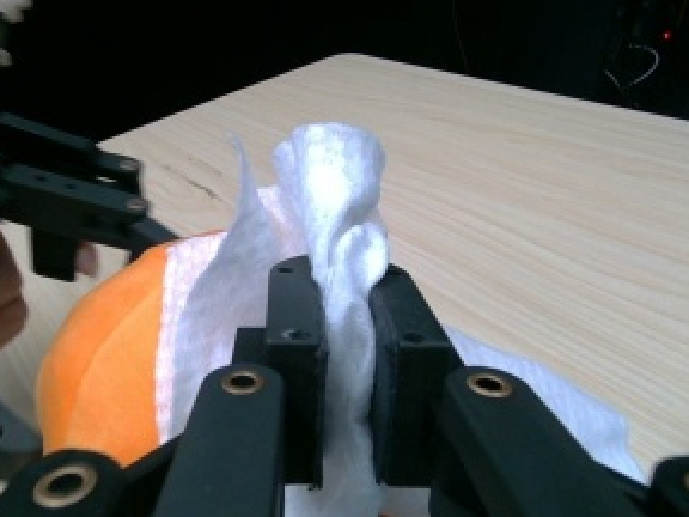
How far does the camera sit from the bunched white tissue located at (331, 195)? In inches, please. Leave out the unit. 4.0
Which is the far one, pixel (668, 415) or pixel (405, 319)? pixel (668, 415)
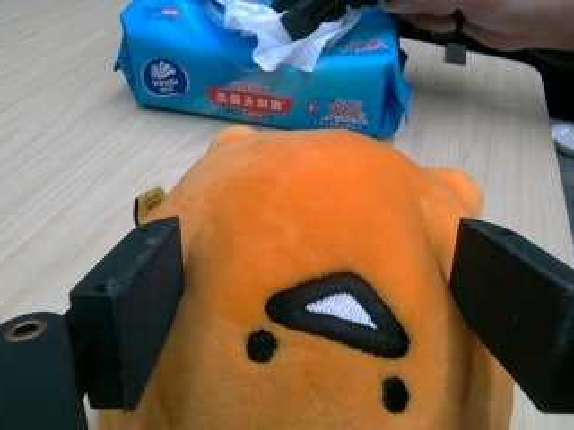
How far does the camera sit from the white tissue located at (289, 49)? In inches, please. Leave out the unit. 9.7
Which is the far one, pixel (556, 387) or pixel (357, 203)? pixel (357, 203)
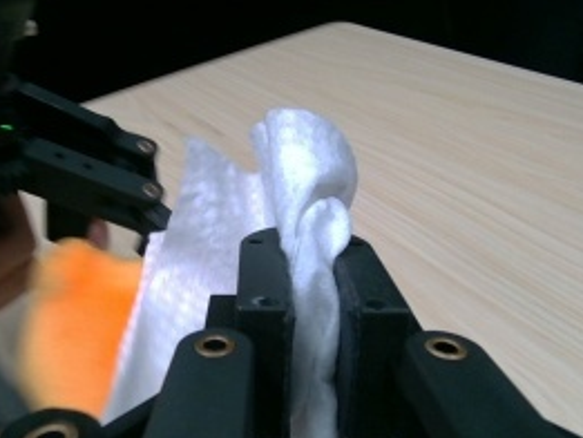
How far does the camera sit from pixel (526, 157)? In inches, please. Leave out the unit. 15.4
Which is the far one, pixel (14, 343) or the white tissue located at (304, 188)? pixel (14, 343)
